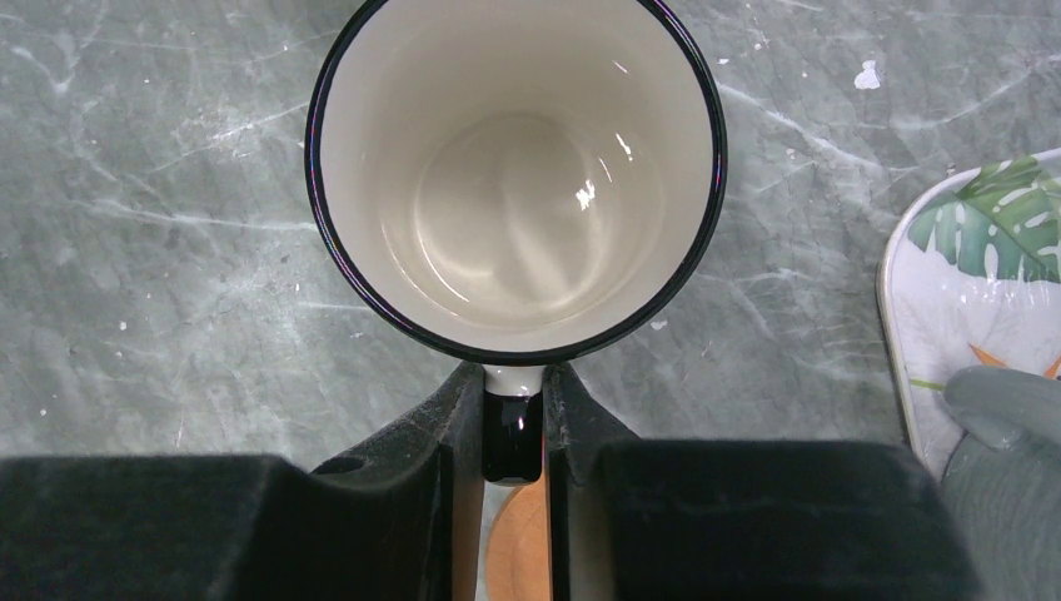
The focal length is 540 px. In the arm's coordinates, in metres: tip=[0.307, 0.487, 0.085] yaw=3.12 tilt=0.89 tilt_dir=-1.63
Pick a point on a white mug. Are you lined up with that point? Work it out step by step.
White mug: pixel (517, 130)
Going straight down, the gripper lands at: (519, 366)
Error right in the picture: about -0.001 m
Error up in the picture: about 0.076 m
Picture right, in the arm's axes = (cos(yaw), sin(yaw)) = (cos(3.12), sin(3.12)) = (-1.000, 0.022)
Picture up, in the arm's axes = (-sin(yaw), cos(yaw)) = (-0.022, -1.000)
Move = error right * picture right + error up * picture up = -0.001 * (-1.000, 0.022) + 0.076 * (-0.022, -1.000) = (-0.001, -0.076) m
Target = tip + move = (0.307, 0.487) + (-0.001, -0.076) = (0.306, 0.411) m
Distance to move = sqrt((-0.001)^2 + (-0.076)^2) = 0.076 m
Lined up (within 0.02 m)? 0.076 >= 0.02, so no
